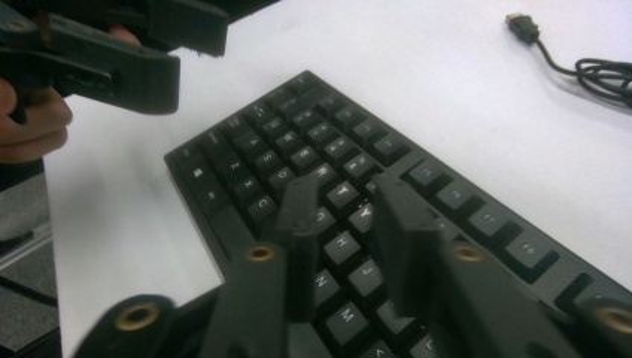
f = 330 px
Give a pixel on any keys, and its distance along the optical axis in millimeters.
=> 346,246, 153 millimetres
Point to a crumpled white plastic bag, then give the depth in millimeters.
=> no crumpled white plastic bag in this image
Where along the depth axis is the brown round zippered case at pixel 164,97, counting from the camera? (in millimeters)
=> not in the image
